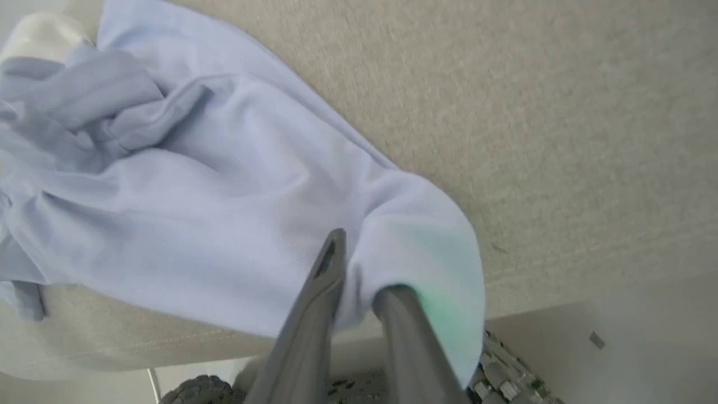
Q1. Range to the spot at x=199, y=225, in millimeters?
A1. 182 millimeters

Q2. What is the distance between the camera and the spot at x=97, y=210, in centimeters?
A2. 19.6 centimeters

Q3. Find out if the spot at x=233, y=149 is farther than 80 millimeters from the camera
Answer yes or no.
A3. yes

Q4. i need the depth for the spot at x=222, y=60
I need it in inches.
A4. 7.7 inches

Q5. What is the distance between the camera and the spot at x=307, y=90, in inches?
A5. 7.0 inches

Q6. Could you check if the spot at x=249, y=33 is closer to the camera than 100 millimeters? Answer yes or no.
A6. no

